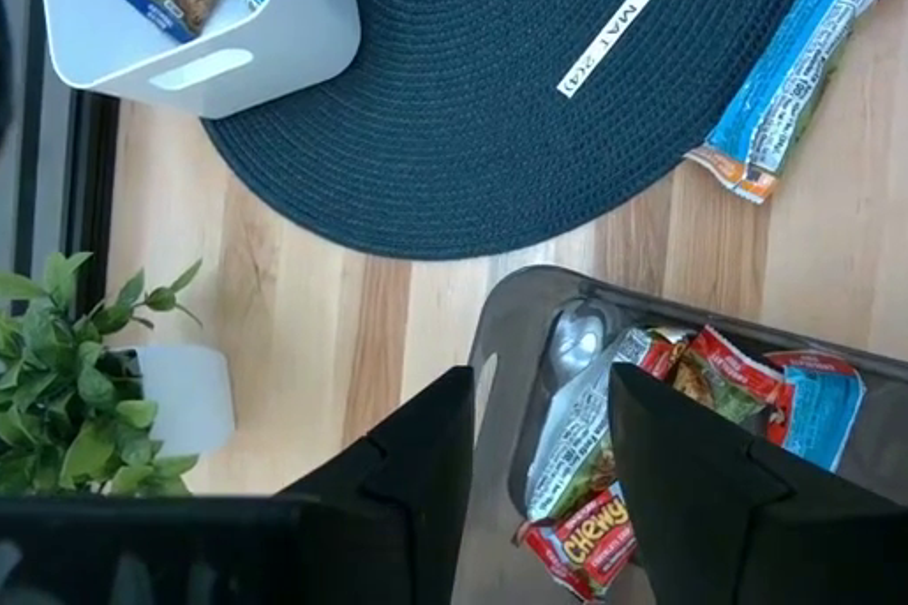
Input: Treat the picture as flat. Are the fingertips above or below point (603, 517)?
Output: The fingertips appear above point (603, 517) in the picture.
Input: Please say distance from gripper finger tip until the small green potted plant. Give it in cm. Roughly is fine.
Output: It measures 24 cm.
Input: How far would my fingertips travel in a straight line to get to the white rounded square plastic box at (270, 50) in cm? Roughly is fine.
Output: Distance is 25 cm.
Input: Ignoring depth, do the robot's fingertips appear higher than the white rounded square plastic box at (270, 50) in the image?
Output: No.
